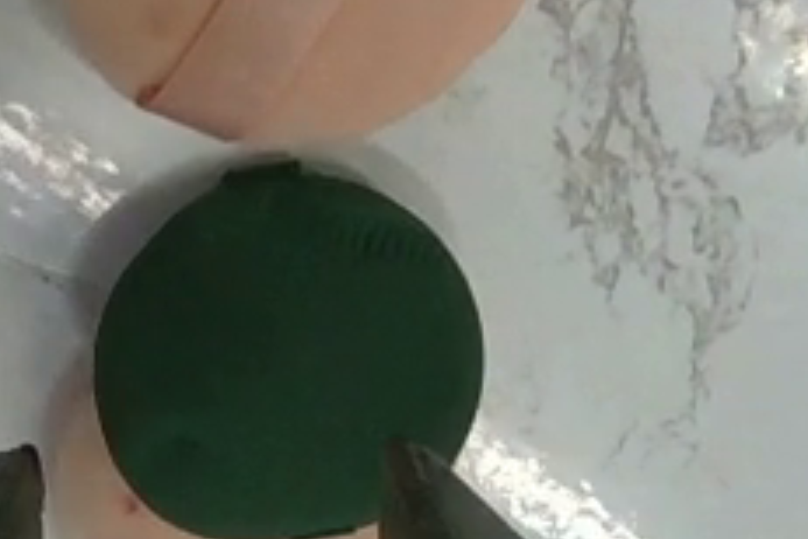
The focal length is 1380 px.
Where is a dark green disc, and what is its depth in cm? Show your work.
Location: (292, 330)
Edges: (131, 482), (434, 239)
Size in pixels = sqrt((434 - 131)^2 + (482 - 239)^2) = 388 px
Actual size ≈ 4.8 cm
Distance from the camera = focal length * actual size / size in pixels = 1380 * 4.8 / 388 = 17.1 cm
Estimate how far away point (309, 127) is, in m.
0.163
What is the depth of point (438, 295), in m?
0.168
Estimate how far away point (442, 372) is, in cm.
16.1
